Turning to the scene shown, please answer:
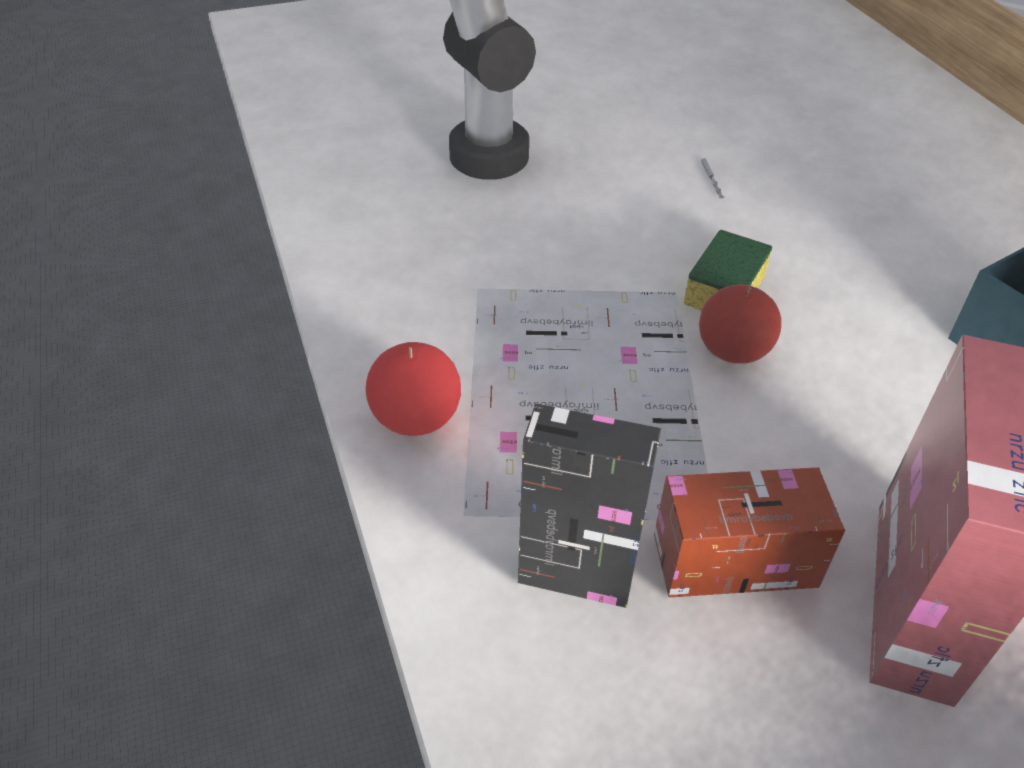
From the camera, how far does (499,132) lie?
3.631 ft

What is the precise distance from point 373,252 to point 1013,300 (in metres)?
0.640

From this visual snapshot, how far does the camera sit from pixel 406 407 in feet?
2.573

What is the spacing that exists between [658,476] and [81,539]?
3.703ft

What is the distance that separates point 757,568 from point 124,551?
1170 millimetres

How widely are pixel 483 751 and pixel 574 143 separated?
0.795 m

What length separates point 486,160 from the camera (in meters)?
1.107

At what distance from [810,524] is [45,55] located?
2819mm

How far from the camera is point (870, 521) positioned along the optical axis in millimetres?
777

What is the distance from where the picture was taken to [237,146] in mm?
2408

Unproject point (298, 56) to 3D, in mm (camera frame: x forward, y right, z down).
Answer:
(1349, -309, -474)

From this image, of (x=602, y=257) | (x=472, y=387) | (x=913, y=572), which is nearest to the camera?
(x=913, y=572)

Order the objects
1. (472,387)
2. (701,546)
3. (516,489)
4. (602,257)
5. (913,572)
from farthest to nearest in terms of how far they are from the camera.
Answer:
(602,257)
(472,387)
(516,489)
(701,546)
(913,572)

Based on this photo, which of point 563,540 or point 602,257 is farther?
point 602,257

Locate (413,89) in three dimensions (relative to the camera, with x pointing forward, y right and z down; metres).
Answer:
(1.285, -0.136, -0.406)

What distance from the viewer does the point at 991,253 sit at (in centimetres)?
104.1

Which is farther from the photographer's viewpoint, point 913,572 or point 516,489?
point 516,489

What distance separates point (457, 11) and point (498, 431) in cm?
47.3

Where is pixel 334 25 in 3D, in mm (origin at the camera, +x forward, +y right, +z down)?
(1423, -271, -547)

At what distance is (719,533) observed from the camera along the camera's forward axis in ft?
2.203

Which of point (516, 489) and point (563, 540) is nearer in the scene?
point (563, 540)

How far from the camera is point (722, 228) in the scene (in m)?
1.067

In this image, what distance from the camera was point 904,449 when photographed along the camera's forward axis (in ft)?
2.735
